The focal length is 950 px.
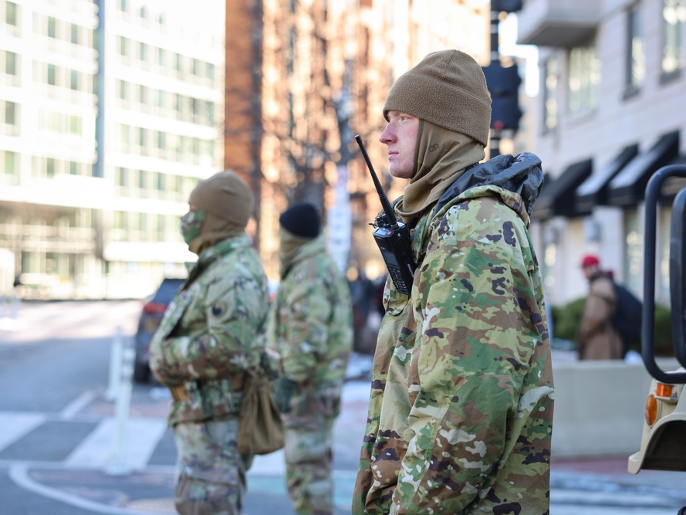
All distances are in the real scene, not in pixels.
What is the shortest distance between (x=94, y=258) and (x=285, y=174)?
51.2 meters

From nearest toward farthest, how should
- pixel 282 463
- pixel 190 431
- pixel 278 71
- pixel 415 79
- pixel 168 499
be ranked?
pixel 415 79 → pixel 190 431 → pixel 168 499 → pixel 282 463 → pixel 278 71

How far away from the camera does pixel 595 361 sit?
31.8 feet

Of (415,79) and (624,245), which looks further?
(624,245)

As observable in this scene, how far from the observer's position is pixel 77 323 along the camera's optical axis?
3284cm

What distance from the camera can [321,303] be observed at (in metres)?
6.02

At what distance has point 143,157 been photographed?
245 ft

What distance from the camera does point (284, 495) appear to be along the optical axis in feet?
25.9

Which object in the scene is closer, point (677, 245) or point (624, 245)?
point (677, 245)

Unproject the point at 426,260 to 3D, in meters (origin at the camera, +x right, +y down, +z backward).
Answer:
(0.21, 0.01, -2.41)

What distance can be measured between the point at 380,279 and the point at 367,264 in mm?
41469

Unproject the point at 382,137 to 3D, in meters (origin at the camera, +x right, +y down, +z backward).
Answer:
(0.11, -0.34, -2.72)

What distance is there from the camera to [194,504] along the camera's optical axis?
177 inches

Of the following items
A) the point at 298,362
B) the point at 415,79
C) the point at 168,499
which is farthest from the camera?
the point at 168,499

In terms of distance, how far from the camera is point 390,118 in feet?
9.02

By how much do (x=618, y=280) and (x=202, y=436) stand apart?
15.6 meters

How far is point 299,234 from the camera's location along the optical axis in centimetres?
616

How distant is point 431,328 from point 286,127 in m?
20.8

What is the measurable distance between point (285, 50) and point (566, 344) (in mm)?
10079

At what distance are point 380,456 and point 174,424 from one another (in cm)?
241

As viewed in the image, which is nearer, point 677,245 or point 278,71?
point 677,245

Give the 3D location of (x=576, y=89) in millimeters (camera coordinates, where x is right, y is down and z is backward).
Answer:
(5487, -3930, -22197)

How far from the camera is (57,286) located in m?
65.8
